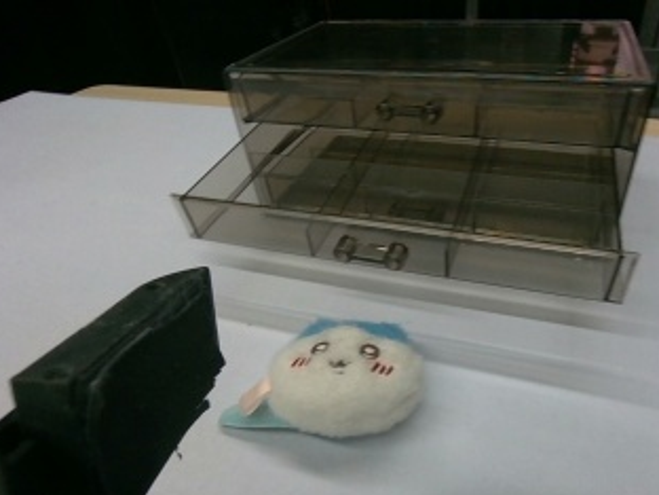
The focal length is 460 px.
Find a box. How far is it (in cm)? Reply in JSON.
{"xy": [440, 197], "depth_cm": 28.4}
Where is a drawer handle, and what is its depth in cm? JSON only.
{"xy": [351, 250], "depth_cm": 21.7}
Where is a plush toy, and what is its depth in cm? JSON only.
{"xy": [339, 390], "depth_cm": 17.4}
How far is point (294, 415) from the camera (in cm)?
17.7
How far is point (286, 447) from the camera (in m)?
0.192
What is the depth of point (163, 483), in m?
0.182
